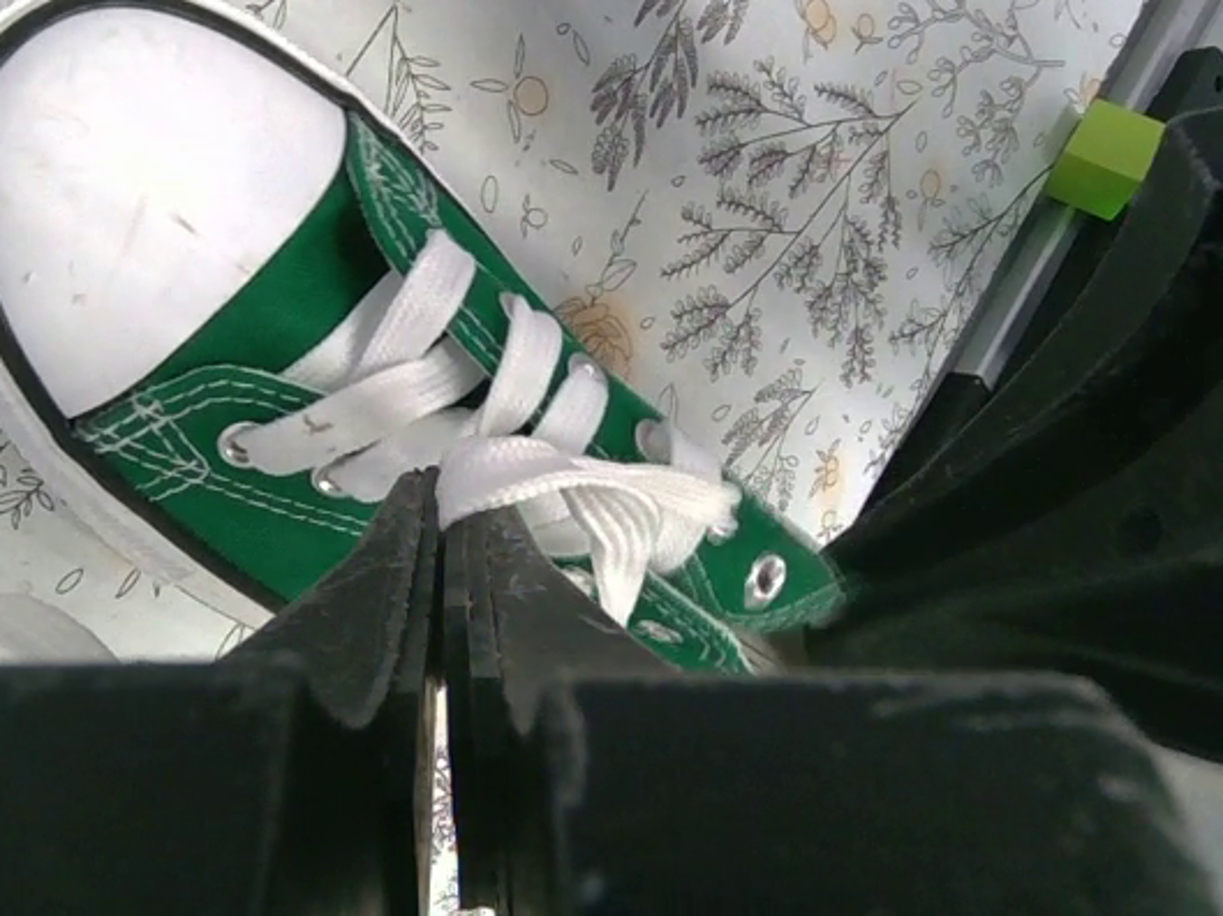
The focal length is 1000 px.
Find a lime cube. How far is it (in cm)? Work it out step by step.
Position in the image: (1103, 158)
Edges: (1080, 211), (1130, 111)
Apparent size = sqrt((1130 - 1080)^2 + (211 - 111)^2) = 112 px
True size: about 3.6 cm
Distance from the camera = focal length * true size / apparent size = 1000 * 3.6 / 112 = 32.1 cm
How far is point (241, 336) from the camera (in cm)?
15.9
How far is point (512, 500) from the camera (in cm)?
13.2
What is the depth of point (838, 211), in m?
0.290
